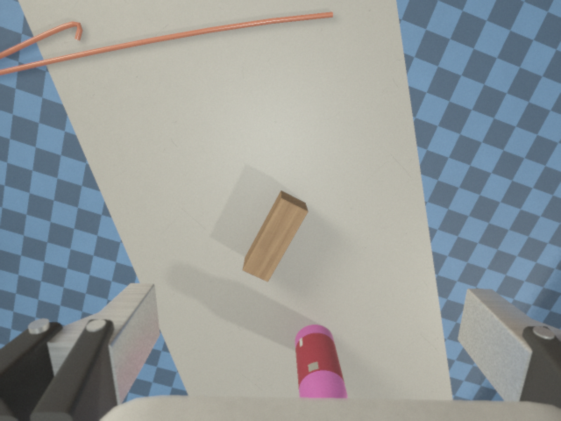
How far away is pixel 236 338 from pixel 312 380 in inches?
4.48

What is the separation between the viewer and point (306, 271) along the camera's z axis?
0.377 m

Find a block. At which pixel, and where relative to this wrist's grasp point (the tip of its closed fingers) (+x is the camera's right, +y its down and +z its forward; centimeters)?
(274, 236), offset (-1.6, -1.1, 20.9)

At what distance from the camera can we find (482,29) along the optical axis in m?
0.309

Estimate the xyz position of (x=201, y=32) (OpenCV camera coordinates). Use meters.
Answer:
(-0.069, -0.154, 0.302)

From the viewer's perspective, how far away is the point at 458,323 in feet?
1.311

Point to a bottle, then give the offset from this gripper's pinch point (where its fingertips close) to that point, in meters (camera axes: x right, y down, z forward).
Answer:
(318, 364), offset (0.027, 0.113, 0.215)

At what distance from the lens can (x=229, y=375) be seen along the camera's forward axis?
1.366ft

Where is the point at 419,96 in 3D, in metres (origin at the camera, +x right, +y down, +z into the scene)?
(0.130, -0.106, 0.325)

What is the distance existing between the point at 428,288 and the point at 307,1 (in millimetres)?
313

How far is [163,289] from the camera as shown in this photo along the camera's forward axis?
0.381m

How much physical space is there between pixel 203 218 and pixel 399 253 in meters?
0.210

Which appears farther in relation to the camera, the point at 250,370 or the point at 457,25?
the point at 250,370

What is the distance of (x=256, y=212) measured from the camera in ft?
1.167

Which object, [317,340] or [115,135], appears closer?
[115,135]

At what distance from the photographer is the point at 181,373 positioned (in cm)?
41.4

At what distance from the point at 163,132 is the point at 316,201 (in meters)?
0.162

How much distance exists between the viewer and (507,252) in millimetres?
374
